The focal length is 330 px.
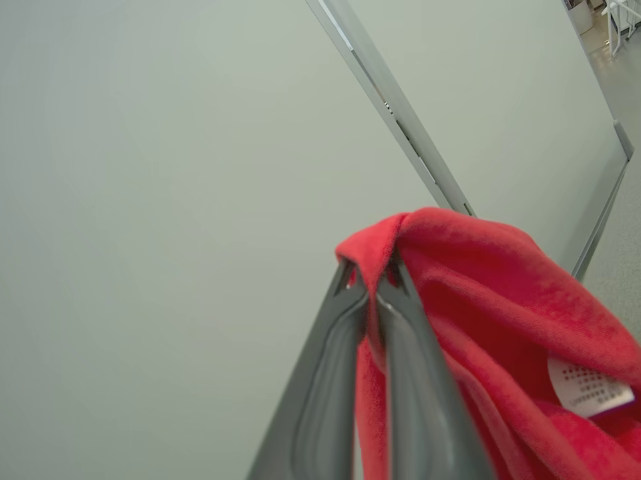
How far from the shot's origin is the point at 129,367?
16.71 inches

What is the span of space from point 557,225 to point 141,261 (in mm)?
1003

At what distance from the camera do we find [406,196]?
64.5 cm

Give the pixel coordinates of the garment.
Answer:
(501, 307)

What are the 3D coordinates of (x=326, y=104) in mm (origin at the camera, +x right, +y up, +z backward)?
(12, 243, -575)

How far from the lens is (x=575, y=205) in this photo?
90.8cm

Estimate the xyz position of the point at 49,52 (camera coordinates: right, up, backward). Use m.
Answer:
(-0.323, 0.224, -0.400)

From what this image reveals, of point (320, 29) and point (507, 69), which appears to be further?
point (507, 69)

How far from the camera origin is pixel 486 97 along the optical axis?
762mm

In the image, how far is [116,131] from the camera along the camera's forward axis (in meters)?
0.430

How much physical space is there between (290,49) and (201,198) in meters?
0.300

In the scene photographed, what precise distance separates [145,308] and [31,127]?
0.246 metres

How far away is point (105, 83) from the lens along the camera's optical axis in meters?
0.425

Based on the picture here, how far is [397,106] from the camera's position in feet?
2.121

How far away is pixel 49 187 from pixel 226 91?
255 millimetres

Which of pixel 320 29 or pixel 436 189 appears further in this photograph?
pixel 436 189

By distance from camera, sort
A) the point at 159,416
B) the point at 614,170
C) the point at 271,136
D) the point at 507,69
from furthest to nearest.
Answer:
1. the point at 614,170
2. the point at 507,69
3. the point at 271,136
4. the point at 159,416

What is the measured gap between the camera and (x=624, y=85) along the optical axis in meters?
1.868
